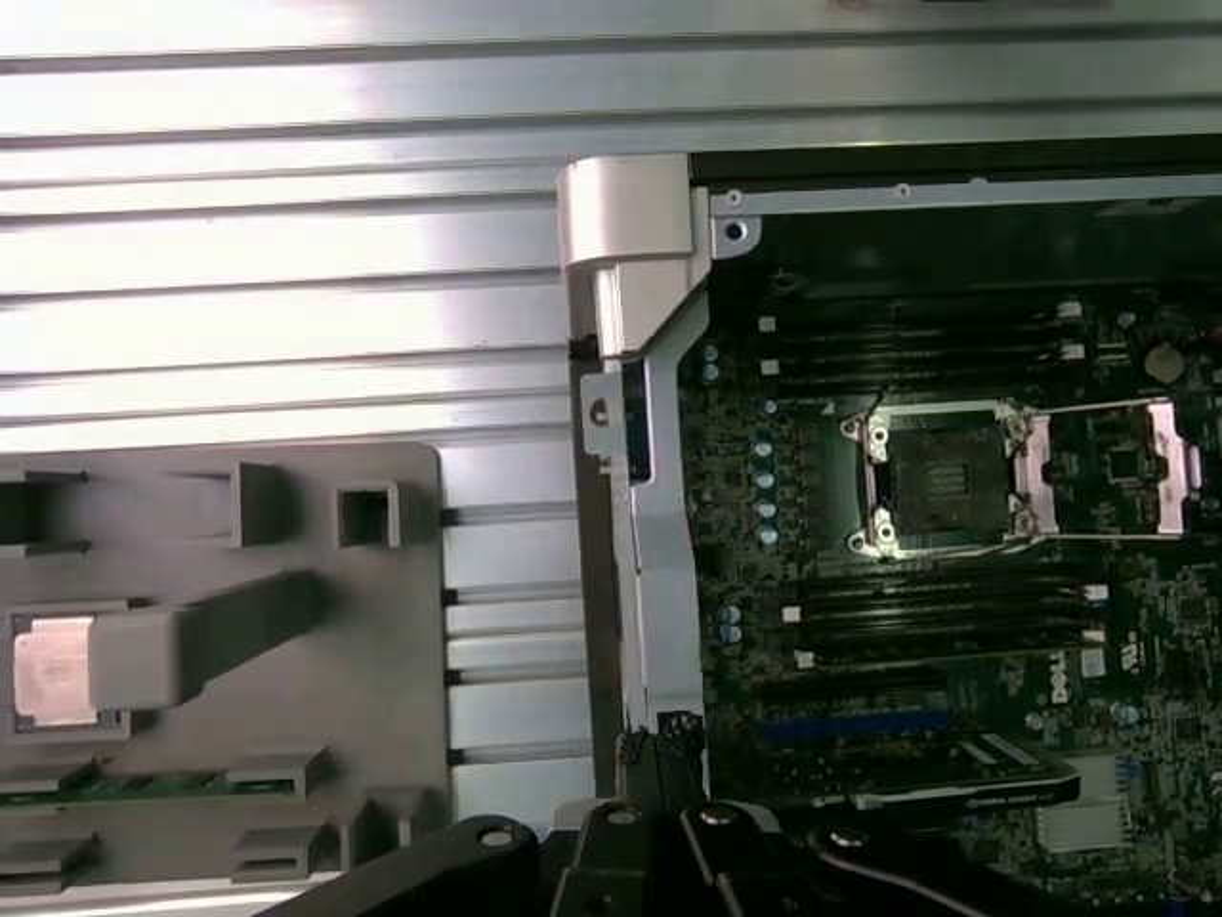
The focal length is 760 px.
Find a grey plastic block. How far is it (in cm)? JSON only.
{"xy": [270, 854], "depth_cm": 34.3}
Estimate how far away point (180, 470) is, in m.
0.336
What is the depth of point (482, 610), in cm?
38.0
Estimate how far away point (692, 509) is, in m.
0.365
